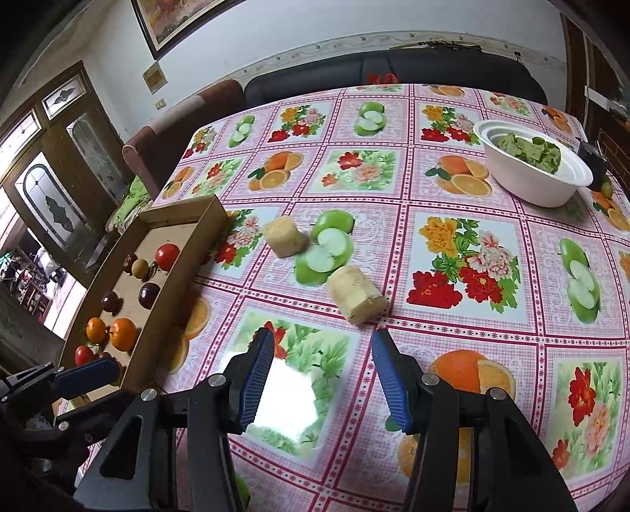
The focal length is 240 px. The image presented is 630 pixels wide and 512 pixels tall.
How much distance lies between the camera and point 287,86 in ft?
3.72

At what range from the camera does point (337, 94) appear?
34.7 centimetres

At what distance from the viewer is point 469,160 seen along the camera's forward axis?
23.8cm

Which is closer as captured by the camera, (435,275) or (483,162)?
(435,275)

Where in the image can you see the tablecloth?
(473,327)

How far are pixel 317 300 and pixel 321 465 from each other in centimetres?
12.0

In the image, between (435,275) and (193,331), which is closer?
(435,275)

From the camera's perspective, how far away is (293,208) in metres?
0.26

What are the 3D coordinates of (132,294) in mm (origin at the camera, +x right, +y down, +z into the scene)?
(-251, 30, 248)

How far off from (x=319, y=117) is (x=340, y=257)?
0.921 ft

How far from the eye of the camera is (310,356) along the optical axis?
6.27 inches

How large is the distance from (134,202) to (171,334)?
220.9 cm

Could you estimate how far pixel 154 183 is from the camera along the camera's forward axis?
1040 millimetres

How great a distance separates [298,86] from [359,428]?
1549 millimetres

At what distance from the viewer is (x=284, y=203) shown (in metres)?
0.27

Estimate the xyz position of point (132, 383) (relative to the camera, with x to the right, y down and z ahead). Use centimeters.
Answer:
(-16.3, 9.7, 14.4)

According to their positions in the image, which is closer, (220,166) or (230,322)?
(230,322)

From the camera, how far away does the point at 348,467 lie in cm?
10.8
